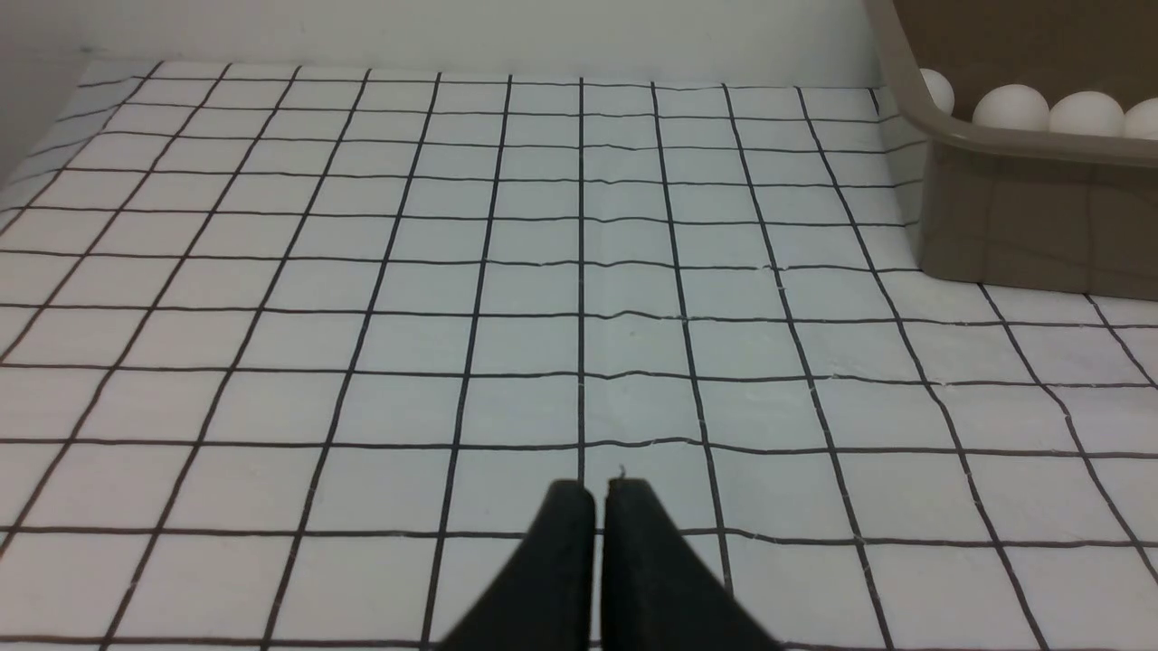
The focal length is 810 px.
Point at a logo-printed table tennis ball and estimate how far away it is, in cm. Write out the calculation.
Pixel: (1010, 107)
Edge pixels: (978, 104), (1048, 109)
Size in the image = sqrt((1048 - 978)**2 + (109 - 104)**2) = 70 px
Real size ~ 3.8 cm
Distance from the camera = focal length * real size / size in the image = 810 * 3.8 / 70 = 44.0 cm
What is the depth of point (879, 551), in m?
0.27
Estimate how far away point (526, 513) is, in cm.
28.3
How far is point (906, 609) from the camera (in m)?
0.26
